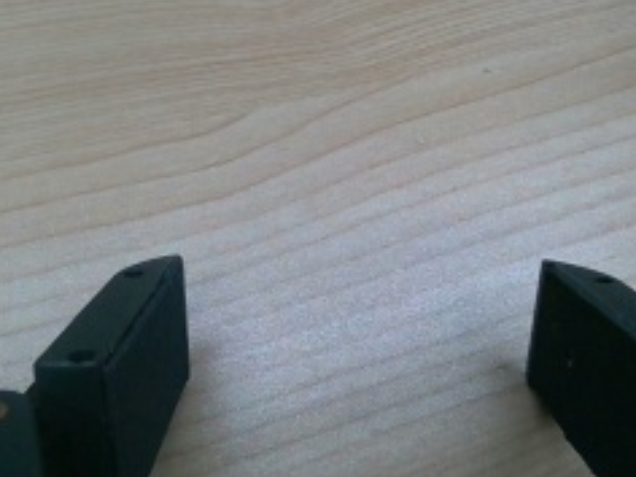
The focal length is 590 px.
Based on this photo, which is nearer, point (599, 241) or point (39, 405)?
point (39, 405)

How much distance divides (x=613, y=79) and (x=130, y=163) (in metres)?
0.121

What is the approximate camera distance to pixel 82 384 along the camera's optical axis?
6.4 centimetres

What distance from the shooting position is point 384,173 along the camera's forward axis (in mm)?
133

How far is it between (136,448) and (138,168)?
0.076m

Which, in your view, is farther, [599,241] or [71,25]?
[71,25]

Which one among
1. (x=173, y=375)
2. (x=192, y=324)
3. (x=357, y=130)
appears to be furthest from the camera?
(x=357, y=130)

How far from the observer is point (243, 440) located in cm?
10.1

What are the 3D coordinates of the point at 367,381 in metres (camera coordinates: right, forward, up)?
(0.009, 0.107, -0.027)

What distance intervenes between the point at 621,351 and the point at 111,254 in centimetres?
9.4

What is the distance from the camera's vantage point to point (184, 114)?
0.460 ft

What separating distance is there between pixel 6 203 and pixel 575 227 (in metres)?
0.123

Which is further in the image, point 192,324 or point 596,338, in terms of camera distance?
point 192,324

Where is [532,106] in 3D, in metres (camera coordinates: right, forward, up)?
(0.052, 0.146, 0.032)

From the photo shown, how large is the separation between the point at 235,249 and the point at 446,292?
4.4 centimetres

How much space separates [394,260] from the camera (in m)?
0.121

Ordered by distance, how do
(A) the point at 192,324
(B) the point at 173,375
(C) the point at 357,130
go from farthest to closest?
(C) the point at 357,130, (A) the point at 192,324, (B) the point at 173,375

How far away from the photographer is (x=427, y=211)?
0.128 m

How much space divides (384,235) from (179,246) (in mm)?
43

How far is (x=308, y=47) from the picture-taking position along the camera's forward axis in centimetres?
15.4

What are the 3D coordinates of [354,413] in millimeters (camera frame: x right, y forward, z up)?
(7, 104, -32)

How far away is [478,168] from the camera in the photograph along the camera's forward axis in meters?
0.135

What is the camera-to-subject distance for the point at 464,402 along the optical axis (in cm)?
10.6
